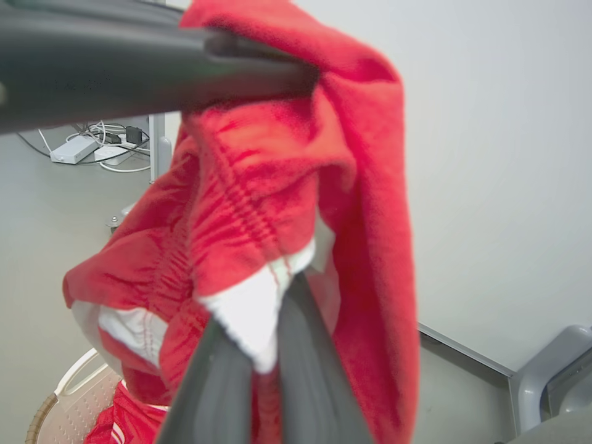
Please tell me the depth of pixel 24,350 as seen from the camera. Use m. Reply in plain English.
Along the camera's viewing axis, pixel 24,350 is 0.488 meters out.

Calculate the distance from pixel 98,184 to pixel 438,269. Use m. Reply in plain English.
The estimated distance from pixel 438,269 to pixel 98,184 is 1.011 meters.

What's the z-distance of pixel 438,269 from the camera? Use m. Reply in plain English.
The estimated depth of pixel 438,269 from the camera is 0.595 meters.

